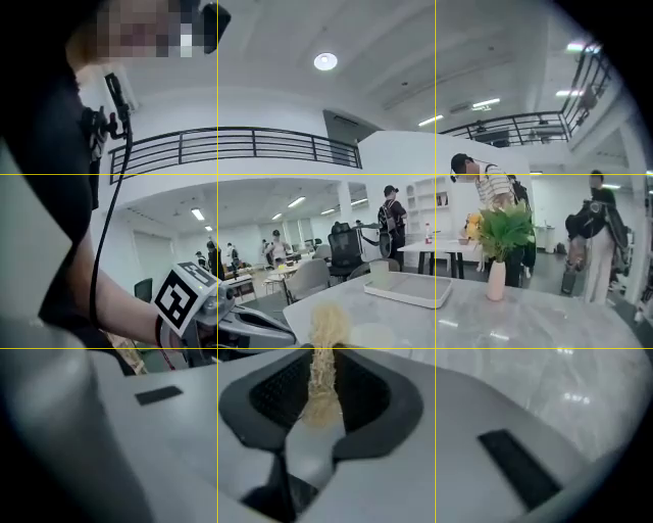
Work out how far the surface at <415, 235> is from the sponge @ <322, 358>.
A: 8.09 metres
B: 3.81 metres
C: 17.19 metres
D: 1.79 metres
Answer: B: 3.81 metres
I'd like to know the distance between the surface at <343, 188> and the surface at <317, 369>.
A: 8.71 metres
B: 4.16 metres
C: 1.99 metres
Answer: B: 4.16 metres
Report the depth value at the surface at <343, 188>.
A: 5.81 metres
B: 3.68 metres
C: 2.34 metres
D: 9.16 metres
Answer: B: 3.68 metres
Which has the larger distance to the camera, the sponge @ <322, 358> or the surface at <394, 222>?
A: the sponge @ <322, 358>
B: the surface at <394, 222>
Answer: B: the surface at <394, 222>
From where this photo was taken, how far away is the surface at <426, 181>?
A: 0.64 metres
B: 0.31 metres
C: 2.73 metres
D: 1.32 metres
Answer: C: 2.73 metres
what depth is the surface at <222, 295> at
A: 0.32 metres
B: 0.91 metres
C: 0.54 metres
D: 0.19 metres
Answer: D: 0.19 metres
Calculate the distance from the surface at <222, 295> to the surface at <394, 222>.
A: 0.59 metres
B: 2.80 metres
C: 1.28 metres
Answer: B: 2.80 metres
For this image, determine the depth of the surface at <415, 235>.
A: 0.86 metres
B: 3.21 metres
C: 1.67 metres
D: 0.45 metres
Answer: B: 3.21 metres
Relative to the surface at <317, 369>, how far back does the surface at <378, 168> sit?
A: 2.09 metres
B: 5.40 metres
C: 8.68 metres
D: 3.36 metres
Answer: D: 3.36 metres
